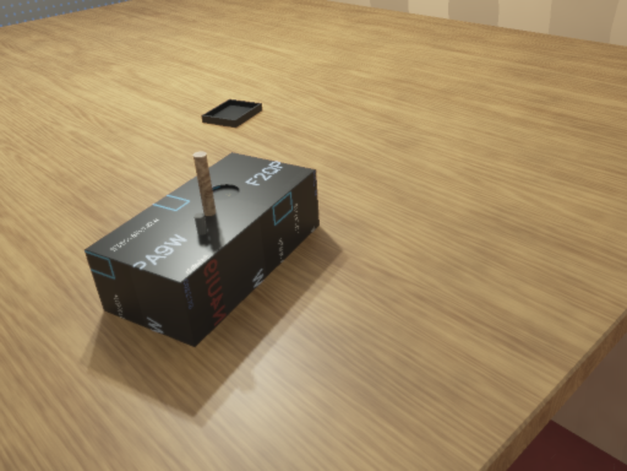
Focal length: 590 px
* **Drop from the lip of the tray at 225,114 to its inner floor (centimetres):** 0.8
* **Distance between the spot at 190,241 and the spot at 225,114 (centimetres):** 39.4
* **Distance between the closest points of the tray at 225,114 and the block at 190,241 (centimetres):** 19.9
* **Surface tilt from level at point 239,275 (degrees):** 90
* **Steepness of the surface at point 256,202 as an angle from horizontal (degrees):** 0
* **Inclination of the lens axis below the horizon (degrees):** 33
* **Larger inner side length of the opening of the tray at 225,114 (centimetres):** 6.0
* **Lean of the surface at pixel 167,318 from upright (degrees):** 0
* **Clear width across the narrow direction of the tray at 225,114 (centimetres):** 4.8
